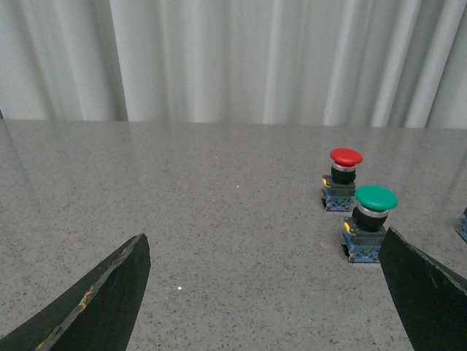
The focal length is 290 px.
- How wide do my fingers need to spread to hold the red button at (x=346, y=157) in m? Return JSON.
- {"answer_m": 0.036}
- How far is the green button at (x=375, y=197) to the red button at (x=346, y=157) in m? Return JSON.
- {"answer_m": 0.085}
